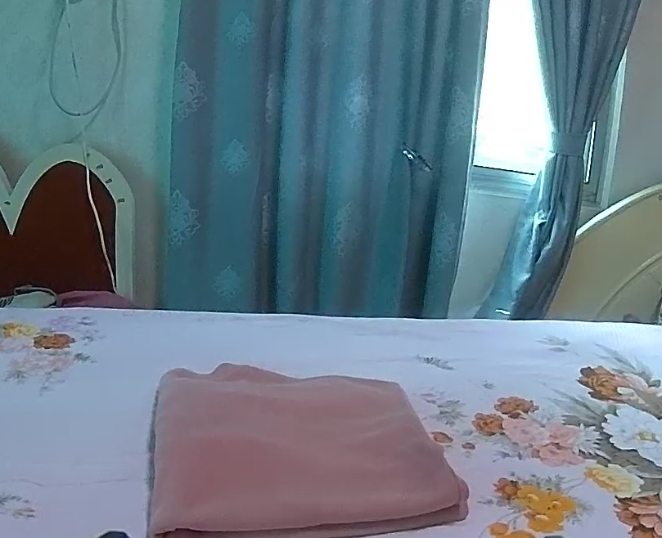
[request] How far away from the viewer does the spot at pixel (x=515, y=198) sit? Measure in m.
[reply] 1.92 m
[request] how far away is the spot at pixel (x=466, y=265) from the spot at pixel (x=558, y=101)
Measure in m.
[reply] 0.61 m
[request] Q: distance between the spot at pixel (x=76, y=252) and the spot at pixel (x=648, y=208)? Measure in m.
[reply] 1.87 m
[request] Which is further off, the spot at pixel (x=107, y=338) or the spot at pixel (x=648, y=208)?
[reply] the spot at pixel (x=648, y=208)
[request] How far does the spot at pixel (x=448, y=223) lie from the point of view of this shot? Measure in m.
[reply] 1.78 m
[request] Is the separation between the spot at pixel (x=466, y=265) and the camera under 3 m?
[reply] yes
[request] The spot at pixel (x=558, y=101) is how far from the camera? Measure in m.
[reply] 1.74 m
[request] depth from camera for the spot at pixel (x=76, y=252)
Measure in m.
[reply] 1.78 m
